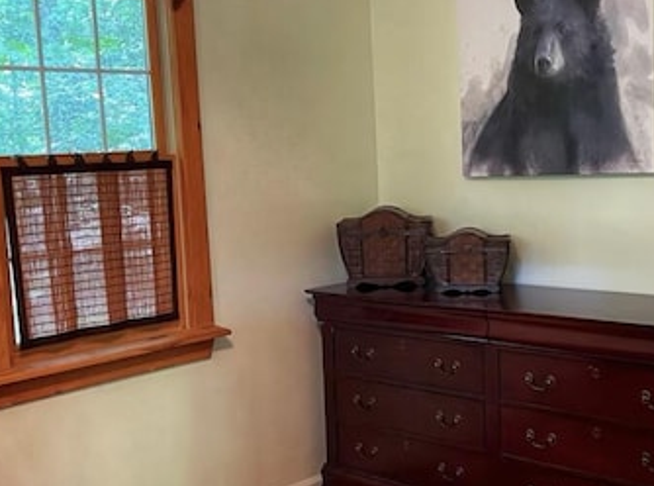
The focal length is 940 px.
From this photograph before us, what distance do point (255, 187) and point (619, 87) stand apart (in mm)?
1357

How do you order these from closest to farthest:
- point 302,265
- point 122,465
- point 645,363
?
point 645,363 → point 122,465 → point 302,265

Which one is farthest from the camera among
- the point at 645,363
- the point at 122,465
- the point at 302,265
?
the point at 302,265

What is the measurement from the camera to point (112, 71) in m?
3.15

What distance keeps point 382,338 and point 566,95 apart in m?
1.09

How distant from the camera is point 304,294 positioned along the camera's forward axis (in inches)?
148

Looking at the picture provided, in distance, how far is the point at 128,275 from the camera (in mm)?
3190

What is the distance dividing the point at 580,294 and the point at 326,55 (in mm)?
1390

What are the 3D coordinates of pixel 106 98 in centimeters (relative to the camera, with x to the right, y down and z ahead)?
(-71, -47, 314)

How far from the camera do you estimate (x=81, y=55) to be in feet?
10.1

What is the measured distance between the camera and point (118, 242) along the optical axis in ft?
10.3

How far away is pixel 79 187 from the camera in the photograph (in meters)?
3.04

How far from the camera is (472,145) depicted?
3588 millimetres

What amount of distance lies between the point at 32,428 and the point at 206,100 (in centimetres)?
124

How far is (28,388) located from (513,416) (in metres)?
1.53

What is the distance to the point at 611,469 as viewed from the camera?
2806 mm

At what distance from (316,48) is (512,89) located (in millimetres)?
803

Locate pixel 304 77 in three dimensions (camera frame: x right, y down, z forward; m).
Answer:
(-0.08, -0.64, 3.69)

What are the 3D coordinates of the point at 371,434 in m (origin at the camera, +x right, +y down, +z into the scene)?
(0.17, 0.72, 3.55)

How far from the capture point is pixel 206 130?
3.36 metres

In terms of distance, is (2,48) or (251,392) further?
(251,392)

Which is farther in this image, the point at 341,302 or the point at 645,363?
the point at 341,302
